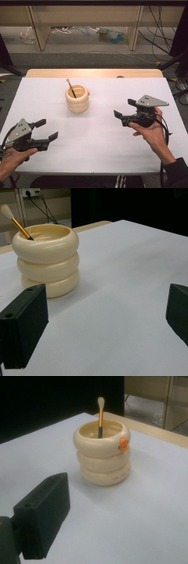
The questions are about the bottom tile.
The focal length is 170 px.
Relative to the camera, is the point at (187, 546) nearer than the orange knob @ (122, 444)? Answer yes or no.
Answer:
yes
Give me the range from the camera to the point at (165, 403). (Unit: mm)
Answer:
1641
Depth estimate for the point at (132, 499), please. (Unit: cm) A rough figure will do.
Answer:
29
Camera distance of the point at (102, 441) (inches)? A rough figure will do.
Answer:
11
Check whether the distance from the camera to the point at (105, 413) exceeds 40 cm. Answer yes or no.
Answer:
yes
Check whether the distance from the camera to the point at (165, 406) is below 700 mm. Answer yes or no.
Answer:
no
